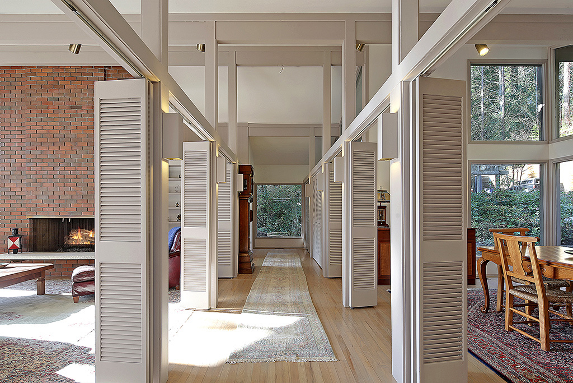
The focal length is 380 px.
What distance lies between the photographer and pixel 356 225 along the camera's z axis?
4.68 m

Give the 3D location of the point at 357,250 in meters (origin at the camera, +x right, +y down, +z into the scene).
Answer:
(0.87, 0.73, 4.66)

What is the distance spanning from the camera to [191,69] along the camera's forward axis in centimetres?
777

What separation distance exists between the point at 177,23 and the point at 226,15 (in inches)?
25.6

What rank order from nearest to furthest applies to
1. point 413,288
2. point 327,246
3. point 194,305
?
point 413,288
point 194,305
point 327,246

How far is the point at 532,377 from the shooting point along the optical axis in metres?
2.62

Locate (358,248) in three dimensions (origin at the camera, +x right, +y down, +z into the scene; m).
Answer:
(0.90, 0.70, 4.67)

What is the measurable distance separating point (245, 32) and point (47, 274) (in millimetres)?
5641

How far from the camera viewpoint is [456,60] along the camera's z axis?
23.7 ft

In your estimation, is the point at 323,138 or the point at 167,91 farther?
the point at 323,138

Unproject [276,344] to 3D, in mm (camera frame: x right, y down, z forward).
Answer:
(-91, 1341, 3326)

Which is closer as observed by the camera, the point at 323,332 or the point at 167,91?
the point at 167,91

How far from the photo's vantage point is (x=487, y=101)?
717 cm

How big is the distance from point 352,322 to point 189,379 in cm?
194

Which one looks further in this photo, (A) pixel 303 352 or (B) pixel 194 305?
(B) pixel 194 305

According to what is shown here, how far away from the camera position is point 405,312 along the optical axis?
2436 millimetres

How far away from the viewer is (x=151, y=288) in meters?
2.47

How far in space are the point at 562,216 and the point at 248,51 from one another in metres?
6.43

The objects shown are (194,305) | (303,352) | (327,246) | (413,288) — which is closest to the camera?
(413,288)

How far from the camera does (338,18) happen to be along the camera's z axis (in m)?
5.09

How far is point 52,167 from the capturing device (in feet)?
22.7

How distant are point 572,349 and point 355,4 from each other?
4.38 m

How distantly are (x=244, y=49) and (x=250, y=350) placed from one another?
17.5 feet
